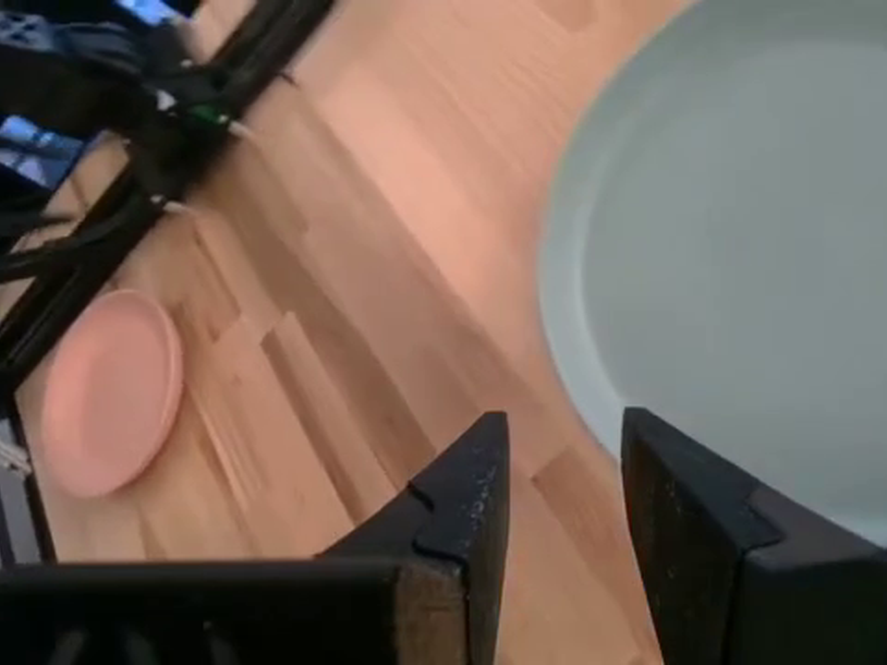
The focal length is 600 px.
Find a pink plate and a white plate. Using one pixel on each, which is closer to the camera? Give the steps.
Pink plate: pixel (115, 379), depth ≈ 60.0 cm
White plate: pixel (817, 250), depth ≈ 19.2 cm
Comparison: 19.2 < 60.0
Answer: white plate
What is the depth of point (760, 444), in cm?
18.7
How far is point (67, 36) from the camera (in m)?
0.489
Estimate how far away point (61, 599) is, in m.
0.035
